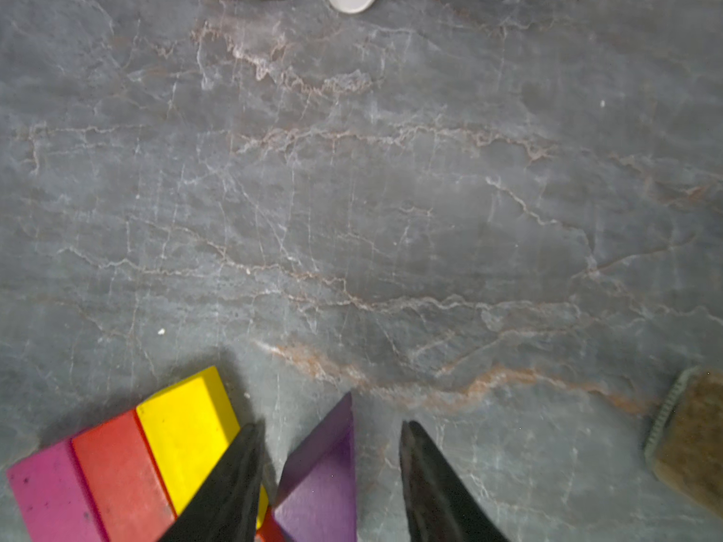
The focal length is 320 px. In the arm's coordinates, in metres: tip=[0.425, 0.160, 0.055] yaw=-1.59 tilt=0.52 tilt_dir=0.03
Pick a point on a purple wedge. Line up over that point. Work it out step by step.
Purple wedge: at (322, 481)
Where the gripper would land: (335, 385)
Offset right in the picture ≈ -0.004 m
Offset up in the picture ≈ -0.022 m
Picture right, in the arm's axes = (cos(yaw), sin(yaw)) = (cos(-1.59), sin(-1.59)) = (-0.019, -1.000)
Picture up, in the arm's axes = (-sin(yaw), cos(yaw)) = (1.000, -0.019)
Move = offset right × picture right + offset up × picture up = -0.004 × (-0.019, -1.000) + (-0.022) × (1.000, -0.019) = (-0.022, 0.004) m
Target = tip + move = (0.425, 0.160) + (-0.022, 0.004) = (0.403, 0.164) m
Distance to move = √((-0.022)² + 0.004²) = 0.022 m
Lined up to begin with (within 0.02 m)? 0.022 ≥ 0.02, so no
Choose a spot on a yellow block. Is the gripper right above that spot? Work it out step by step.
Yellow block: at (185, 437)
Where the gripper would land: (335, 385)
Offset right in the picture ≈ -0.060 m
Offset up in the picture ≈ -0.016 m
Picture right, in the arm's axes = (cos(yaw), sin(yaw)) = (cos(-1.59), sin(-1.59)) = (-0.019, -1.000)
Picture up, in the arm's axes = (-sin(yaw), cos(yaw)) = (1.000, -0.019)
Move = offset right × picture right + offset up × picture up = -0.060 × (-0.019, -1.000) + (-0.016) × (1.000, -0.019) = (-0.015, 0.060) m
Target = tip + move = (0.425, 0.160) + (-0.015, 0.060) = (0.410, 0.220) m
Distance to move = √((-0.015)² + 0.060²) = 0.062 m
Lined up (within 0.02 m)? 0.062 ≥ 0.02, so no
